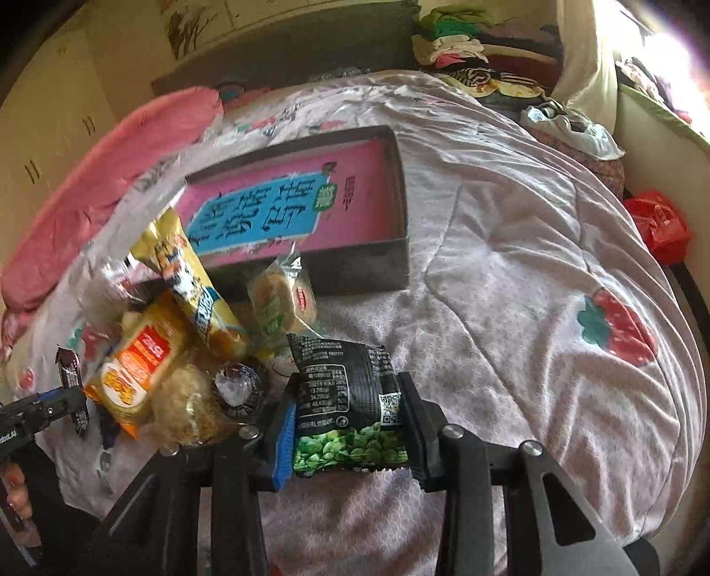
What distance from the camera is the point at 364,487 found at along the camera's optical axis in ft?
0.330

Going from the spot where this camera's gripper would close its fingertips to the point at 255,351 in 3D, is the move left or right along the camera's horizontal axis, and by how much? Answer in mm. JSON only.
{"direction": "left", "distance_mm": 59}

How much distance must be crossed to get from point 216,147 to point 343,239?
48.1 centimetres

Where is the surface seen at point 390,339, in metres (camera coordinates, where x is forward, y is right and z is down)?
(0.145, 0.020, 0.016)

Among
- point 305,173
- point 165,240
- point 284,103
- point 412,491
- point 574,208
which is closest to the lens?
point 412,491

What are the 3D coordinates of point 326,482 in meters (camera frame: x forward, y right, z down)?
(0.104, -0.012, 0.077)

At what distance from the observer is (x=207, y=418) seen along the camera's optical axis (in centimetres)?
11.9

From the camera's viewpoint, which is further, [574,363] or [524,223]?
[524,223]

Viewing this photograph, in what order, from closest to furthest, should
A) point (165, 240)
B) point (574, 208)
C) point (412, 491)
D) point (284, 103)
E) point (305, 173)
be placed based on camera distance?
point (412, 491) < point (165, 240) < point (574, 208) < point (305, 173) < point (284, 103)

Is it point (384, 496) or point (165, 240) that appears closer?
point (384, 496)

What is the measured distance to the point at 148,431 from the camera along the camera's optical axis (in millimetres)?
130

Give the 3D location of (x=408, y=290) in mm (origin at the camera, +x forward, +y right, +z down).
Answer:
(164, 35, -12)

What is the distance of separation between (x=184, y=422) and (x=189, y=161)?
1.796ft

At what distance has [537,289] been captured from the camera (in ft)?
0.462

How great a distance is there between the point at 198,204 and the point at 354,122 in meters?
0.303

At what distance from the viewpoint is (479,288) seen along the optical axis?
15.1 cm

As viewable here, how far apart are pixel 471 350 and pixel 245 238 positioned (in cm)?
19.5

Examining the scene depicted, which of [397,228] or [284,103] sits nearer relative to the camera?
[397,228]

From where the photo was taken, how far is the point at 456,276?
0.531 feet

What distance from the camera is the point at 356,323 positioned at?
0.158 metres

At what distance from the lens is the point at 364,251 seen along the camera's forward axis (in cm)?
14.0

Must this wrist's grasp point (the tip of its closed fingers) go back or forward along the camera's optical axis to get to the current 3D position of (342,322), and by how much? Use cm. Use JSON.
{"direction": "forward", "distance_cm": 3.0}

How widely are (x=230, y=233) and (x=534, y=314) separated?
24.9 centimetres

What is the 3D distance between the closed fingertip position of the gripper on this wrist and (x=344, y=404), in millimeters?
33

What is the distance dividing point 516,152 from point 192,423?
383 millimetres

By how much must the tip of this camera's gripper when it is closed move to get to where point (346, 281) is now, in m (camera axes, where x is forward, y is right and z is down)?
(0.031, -0.005, -0.053)

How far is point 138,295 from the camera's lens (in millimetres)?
161
